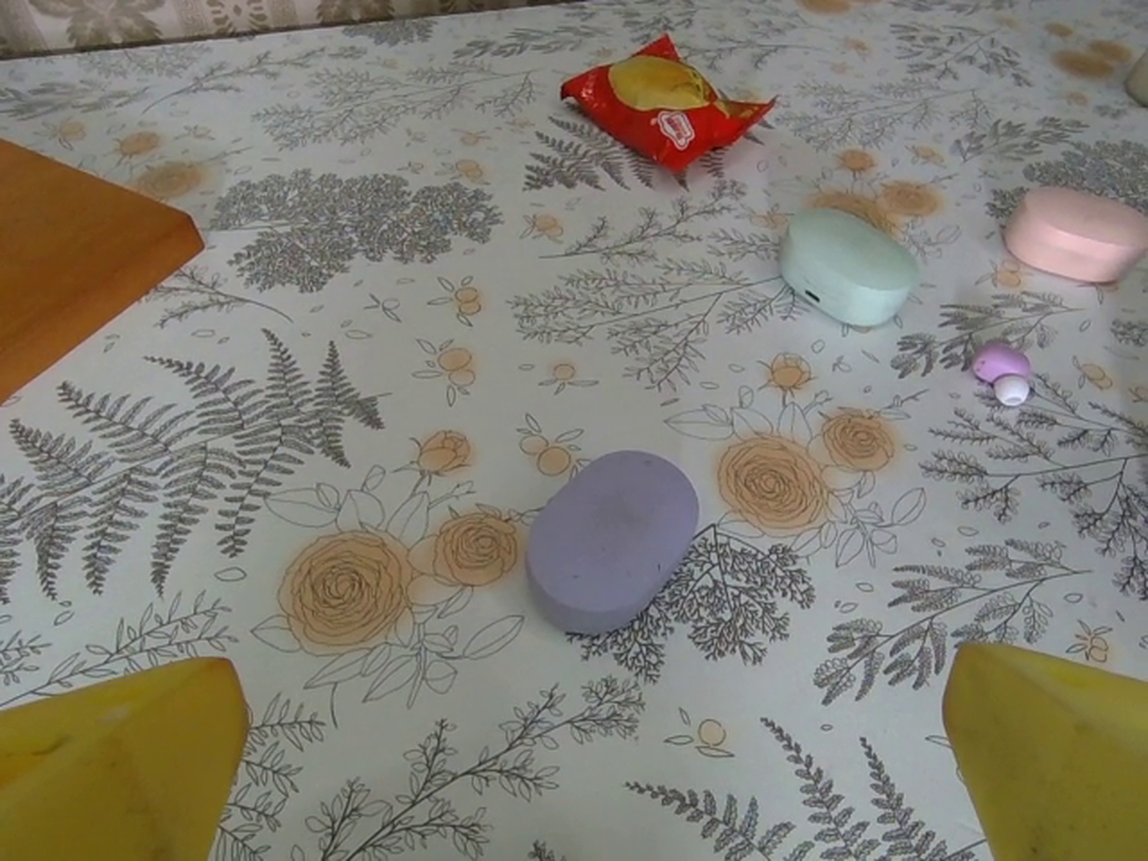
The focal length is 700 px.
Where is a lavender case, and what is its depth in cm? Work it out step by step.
Position in the image: (610, 540)
Endpoints: (543, 615), (675, 466)
Span in the image = sqrt((675 - 543)^2 + (615 - 466)^2) = 199 px
True span ≈ 6.1 cm
Distance = focal length * true span / span in the image = 700 * 6.1 / 199 = 21.5 cm
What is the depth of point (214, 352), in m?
0.270
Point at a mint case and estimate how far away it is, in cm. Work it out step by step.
Position in the image: (847, 264)
Endpoints: (788, 226), (901, 305)
Span in the image = sqrt((901 - 788)^2 + (305 - 226)^2) = 138 px
True span ≈ 5.8 cm
Distance = focal length * true span / span in the image = 700 * 5.8 / 138 = 29.4 cm
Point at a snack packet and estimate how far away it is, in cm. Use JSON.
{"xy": [664, 99], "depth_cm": 35.6}
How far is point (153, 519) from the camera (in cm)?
22.5
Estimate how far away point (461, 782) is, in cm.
18.5
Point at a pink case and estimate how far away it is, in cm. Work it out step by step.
Position in the image: (1077, 235)
Endpoints: (1066, 276), (1088, 195)
Span in the image = sqrt((1088 - 1066)^2 + (276 - 195)^2) = 84 px
True span ≈ 4.0 cm
Distance = focal length * true span / span in the image = 700 * 4.0 / 84 = 33.3 cm
